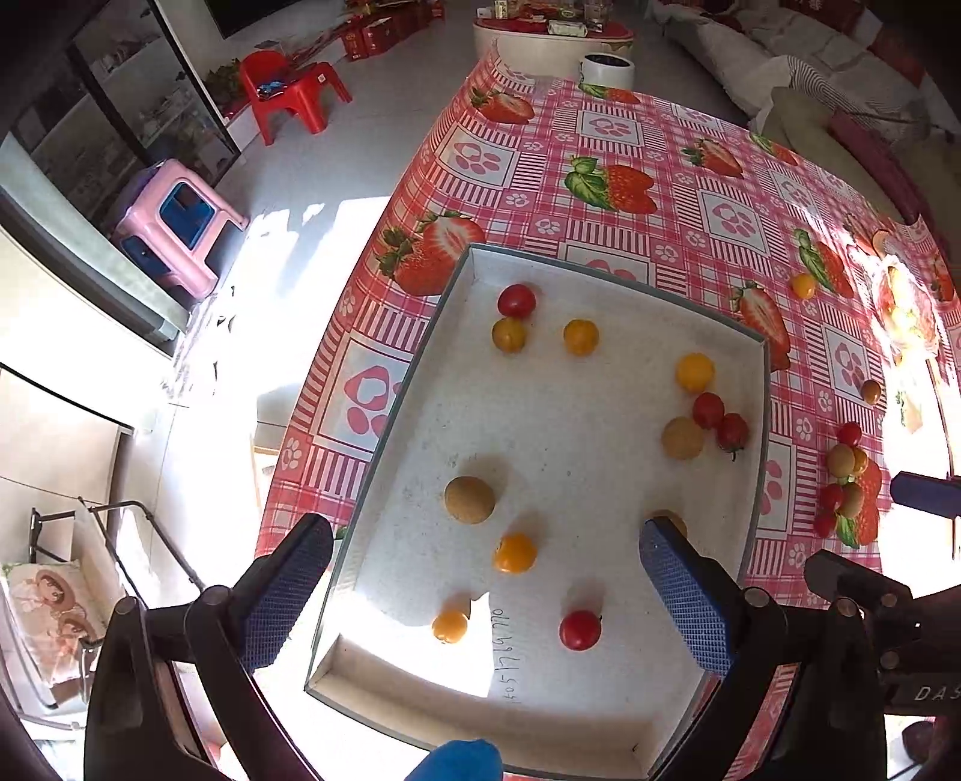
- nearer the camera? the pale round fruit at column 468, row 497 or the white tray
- The pale round fruit
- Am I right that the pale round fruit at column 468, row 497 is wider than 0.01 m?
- Yes
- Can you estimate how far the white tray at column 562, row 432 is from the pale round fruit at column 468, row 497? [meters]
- About 0.067 m
